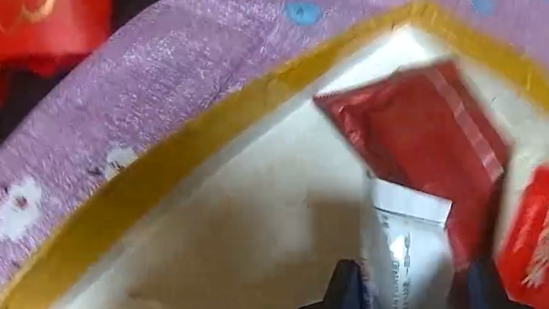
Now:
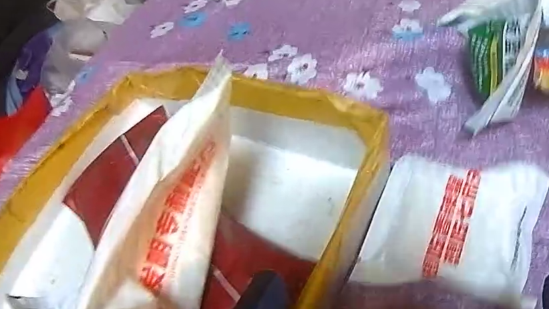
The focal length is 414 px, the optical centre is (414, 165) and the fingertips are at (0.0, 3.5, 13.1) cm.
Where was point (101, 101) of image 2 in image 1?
[383, 10]
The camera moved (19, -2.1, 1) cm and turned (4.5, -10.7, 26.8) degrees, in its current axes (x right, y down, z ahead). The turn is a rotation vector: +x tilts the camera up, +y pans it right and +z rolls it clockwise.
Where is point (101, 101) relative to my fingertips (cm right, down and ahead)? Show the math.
Same point in image 1: (383, 10)
Lens distortion: too large to triangulate
Depth ≈ 20.0 cm
Right of the camera ≈ -19.4 cm
Down from the camera ≈ -3.9 cm
Offset = (right, down, depth) − fingertips = (-19.4, -3.9, 20.0) − (0.0, 3.5, 13.1) = (-19.4, -7.4, 6.9) cm
Would closing now pinch that exact spot? no
